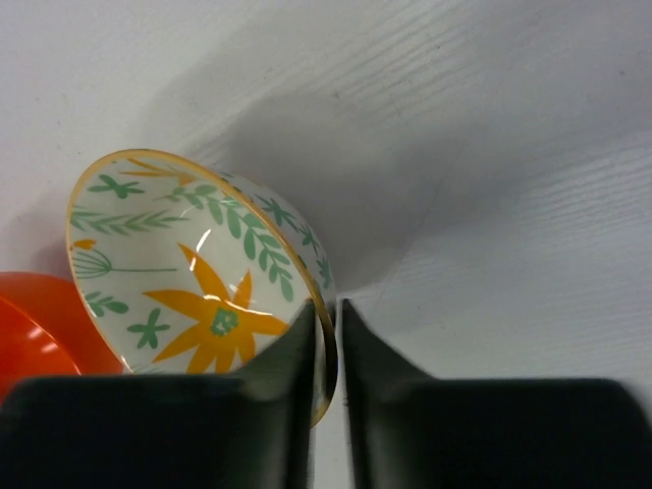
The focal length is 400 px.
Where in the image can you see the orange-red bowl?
(31, 332)

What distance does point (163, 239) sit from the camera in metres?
0.17

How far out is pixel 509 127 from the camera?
0.14 meters

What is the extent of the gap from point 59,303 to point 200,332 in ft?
0.28

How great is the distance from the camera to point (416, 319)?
7.14 inches

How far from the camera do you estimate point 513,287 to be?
0.525 feet

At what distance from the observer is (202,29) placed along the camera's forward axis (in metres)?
0.15

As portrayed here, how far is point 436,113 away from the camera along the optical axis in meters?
0.14

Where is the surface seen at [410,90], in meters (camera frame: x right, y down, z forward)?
(0.027, -0.057, 0.140)

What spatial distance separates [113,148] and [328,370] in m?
0.15

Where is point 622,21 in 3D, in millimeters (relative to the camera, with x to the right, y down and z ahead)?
(83, -66, 115)

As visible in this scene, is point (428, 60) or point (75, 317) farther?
point (75, 317)

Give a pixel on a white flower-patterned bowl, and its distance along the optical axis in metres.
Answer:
(194, 275), 0.186 metres

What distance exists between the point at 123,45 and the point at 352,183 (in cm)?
11.4

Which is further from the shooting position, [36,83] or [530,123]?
[36,83]

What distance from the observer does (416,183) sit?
15.4 centimetres

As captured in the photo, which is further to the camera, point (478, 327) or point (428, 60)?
point (478, 327)

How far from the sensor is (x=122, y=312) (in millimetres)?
171

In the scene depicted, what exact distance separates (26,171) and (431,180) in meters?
0.22
